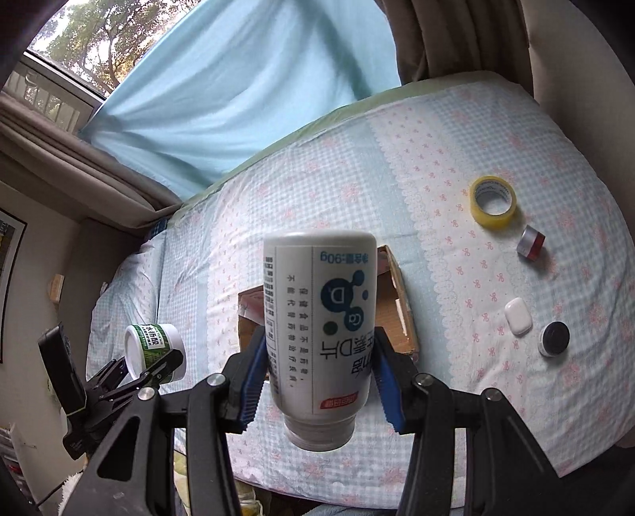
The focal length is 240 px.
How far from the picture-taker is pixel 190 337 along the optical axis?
2.203 feet

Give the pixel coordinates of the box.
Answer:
(397, 313)

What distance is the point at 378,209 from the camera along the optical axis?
0.487 meters

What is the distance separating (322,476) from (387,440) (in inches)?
6.32

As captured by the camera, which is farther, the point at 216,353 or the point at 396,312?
the point at 216,353

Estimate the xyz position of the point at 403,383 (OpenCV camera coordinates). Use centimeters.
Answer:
(3.0, 4.0, 7.6)

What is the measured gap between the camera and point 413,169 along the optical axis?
1.547 feet

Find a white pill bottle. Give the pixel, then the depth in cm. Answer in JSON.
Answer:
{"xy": [321, 317], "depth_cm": 8.4}

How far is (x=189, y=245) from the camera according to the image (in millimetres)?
828

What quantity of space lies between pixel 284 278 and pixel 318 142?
664mm

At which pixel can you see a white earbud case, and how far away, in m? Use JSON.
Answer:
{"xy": [517, 316], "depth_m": 0.291}

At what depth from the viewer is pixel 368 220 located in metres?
0.491

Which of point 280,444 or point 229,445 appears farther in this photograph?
point 229,445

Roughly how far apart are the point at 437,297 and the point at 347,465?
35.3 cm

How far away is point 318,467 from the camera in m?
0.365

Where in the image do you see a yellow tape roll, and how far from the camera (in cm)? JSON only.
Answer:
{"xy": [494, 200], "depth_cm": 36.6}

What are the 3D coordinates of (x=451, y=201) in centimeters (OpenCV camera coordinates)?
(25.8, -13.4, 41.3)

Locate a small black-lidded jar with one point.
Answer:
[555,337]

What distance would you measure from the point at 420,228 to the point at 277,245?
1.343 feet

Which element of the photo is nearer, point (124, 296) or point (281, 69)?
point (281, 69)

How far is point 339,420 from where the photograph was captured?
9.2 cm

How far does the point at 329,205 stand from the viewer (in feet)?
1.812
